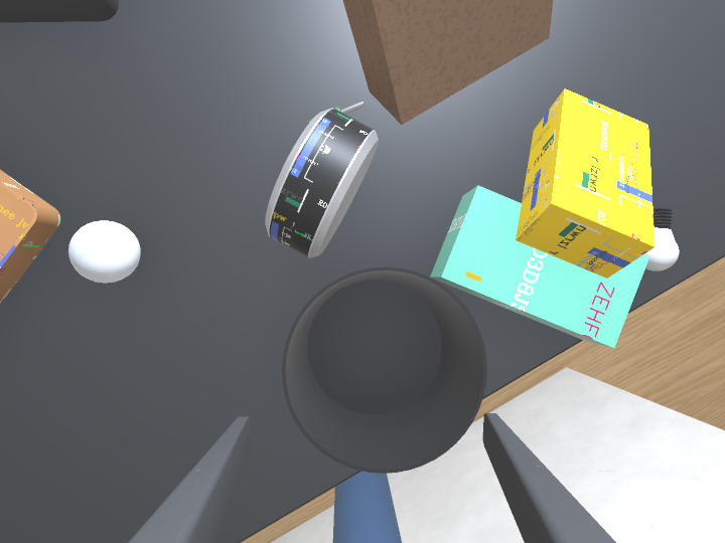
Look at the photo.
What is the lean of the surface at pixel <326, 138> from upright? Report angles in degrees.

67

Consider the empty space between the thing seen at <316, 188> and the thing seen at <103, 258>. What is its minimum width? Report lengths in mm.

88

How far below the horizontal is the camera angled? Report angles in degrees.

87

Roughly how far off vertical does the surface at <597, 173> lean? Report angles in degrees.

60

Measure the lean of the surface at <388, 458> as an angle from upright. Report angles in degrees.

1

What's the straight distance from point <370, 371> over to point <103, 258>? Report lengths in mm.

181

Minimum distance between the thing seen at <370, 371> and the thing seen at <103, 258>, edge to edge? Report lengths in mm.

115

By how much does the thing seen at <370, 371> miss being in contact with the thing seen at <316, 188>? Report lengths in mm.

19

